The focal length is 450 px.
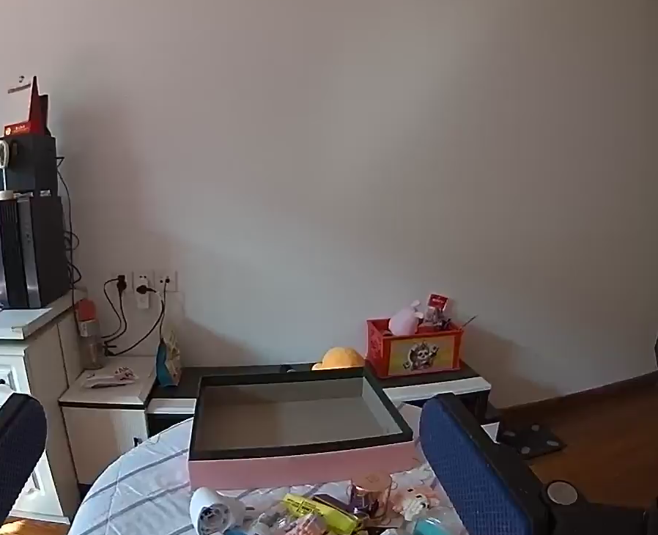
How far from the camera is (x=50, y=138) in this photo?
1.295 m

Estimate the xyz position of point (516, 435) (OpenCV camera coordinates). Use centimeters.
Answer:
(87.2, 72.8, 180.1)

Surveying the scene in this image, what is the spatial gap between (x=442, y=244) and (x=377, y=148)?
17.92 inches

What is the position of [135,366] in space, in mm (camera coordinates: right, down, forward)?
(-684, 362, 1484)

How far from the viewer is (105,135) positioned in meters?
1.473

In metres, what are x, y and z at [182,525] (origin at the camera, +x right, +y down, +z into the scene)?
(-0.143, 0.279, 0.410)

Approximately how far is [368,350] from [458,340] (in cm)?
35.7

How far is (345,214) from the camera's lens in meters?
1.683

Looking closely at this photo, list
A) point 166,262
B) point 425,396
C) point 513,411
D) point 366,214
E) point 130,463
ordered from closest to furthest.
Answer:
1. point 130,463
2. point 425,396
3. point 166,262
4. point 366,214
5. point 513,411

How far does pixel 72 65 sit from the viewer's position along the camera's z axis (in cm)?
141.1

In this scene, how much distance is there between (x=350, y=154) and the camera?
1.661m

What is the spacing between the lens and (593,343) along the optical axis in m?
2.018

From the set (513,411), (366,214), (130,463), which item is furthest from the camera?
(513,411)

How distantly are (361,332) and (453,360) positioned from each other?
380 mm

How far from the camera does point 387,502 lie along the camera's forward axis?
0.448 meters

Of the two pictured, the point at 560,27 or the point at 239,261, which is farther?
the point at 560,27

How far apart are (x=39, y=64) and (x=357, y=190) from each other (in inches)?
53.54

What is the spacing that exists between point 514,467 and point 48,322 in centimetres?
146.8

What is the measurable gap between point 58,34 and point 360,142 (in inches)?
50.29

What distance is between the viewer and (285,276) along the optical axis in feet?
5.471

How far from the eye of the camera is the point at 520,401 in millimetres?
1970

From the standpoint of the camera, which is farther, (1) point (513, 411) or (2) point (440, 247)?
(1) point (513, 411)

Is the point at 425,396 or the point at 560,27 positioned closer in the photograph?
the point at 425,396
